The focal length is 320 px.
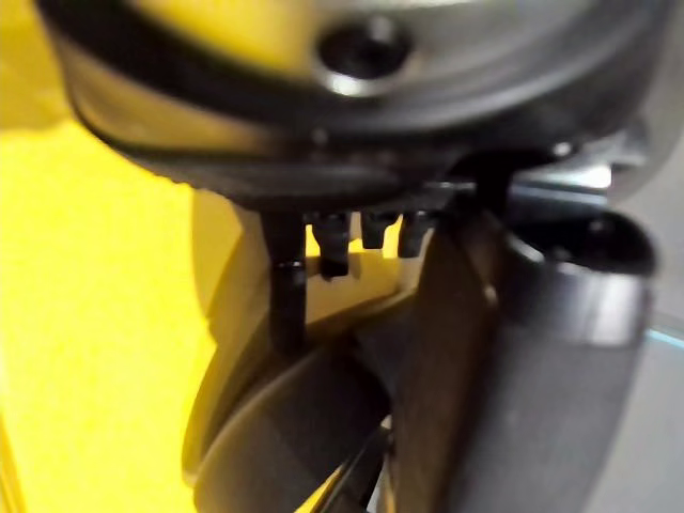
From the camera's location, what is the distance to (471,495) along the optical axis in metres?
0.058

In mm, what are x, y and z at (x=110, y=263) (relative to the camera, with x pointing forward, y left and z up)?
(106, 82, 3)

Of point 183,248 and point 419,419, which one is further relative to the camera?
point 183,248

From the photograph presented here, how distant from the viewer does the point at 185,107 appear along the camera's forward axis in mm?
45

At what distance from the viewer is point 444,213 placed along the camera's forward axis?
68 millimetres

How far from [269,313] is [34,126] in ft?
0.298

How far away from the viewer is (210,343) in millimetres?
133

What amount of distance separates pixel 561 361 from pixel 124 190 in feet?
0.411

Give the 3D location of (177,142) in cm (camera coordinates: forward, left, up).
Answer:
(5.2, 2.9, 2.1)

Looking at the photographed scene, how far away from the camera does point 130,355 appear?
0.384 ft

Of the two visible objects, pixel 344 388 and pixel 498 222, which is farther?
pixel 344 388

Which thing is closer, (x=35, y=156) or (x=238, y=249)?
(x=35, y=156)

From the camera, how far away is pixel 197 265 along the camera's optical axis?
12.2 cm

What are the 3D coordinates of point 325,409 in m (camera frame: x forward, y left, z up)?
(0.113, 0.011, -0.048)

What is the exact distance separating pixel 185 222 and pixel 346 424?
0.092 metres

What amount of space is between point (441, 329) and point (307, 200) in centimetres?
3.9

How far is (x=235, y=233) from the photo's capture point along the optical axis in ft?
0.415

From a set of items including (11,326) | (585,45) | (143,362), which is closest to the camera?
(585,45)

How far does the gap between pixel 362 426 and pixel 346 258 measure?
6.9 centimetres

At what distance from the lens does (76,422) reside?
0.370ft

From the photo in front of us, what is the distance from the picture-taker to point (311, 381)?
115 millimetres

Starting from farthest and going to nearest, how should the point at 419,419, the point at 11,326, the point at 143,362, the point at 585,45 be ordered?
1. the point at 143,362
2. the point at 11,326
3. the point at 419,419
4. the point at 585,45

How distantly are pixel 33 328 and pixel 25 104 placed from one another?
0.066m
